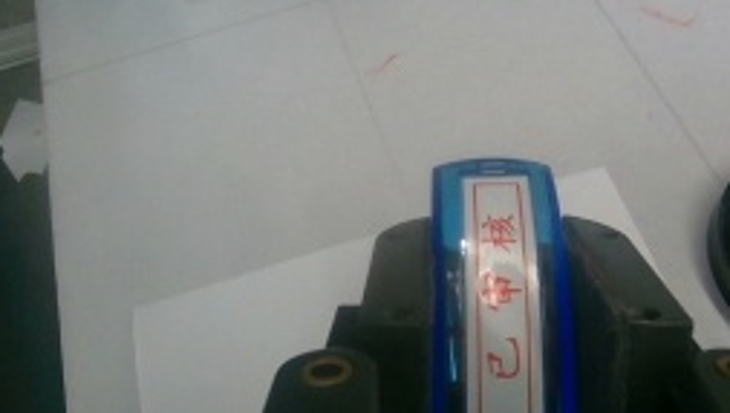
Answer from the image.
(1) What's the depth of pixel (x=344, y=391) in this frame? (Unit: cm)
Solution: ~6.7 centimeters.
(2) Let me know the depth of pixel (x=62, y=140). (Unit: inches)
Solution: ~8.9 inches.
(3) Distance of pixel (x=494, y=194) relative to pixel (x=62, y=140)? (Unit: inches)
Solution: ~7.2 inches.
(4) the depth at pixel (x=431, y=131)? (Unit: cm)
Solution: ~20.6 centimeters.
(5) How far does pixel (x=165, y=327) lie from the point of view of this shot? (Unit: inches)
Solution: ~7.3 inches.
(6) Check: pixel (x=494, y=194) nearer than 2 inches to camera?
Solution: No.
